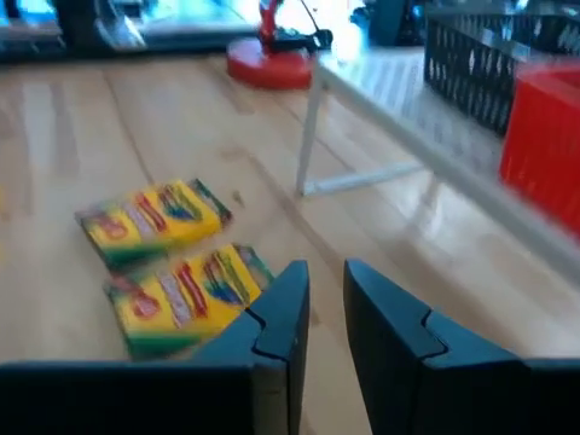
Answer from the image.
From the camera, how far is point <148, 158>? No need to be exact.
16 in

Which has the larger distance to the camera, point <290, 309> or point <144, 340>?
point <144, 340>

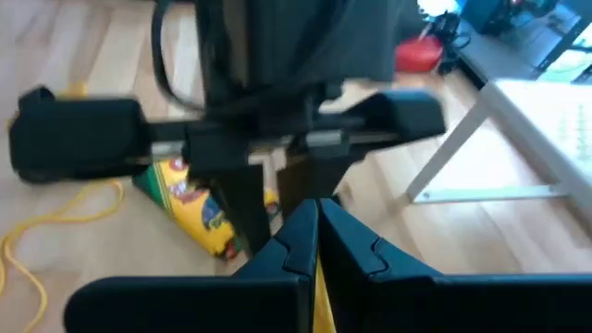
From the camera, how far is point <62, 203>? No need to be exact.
9 in

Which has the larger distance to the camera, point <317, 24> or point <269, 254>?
point <317, 24>

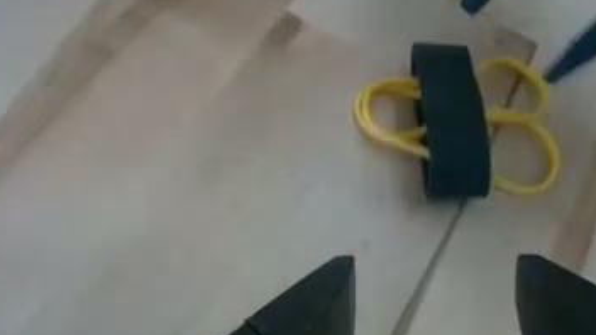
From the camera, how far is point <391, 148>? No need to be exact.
7 in

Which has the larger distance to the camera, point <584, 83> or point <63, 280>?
point <584, 83>

